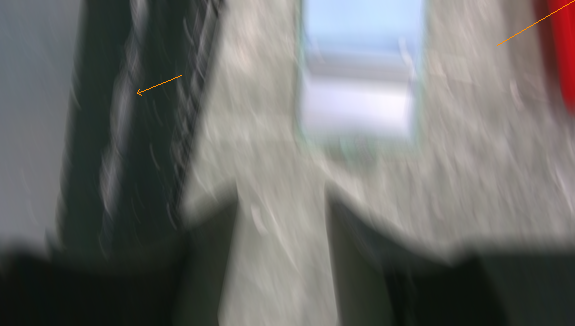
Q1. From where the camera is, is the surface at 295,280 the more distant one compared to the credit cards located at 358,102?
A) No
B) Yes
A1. B

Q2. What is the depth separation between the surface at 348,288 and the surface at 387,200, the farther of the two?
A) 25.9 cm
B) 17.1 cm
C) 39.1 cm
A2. B

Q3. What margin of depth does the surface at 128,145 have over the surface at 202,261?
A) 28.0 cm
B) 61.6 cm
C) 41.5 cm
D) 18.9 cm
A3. D

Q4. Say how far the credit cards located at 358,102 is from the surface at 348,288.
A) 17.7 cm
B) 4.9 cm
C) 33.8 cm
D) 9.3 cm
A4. A

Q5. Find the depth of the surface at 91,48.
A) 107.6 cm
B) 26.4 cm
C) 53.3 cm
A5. B

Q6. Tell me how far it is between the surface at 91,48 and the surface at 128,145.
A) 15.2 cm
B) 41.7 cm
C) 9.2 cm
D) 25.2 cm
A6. C

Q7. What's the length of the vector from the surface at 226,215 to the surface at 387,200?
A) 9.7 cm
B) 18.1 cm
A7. B

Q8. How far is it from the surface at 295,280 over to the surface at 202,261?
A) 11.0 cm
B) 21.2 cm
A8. B

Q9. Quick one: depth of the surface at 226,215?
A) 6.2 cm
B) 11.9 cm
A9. B

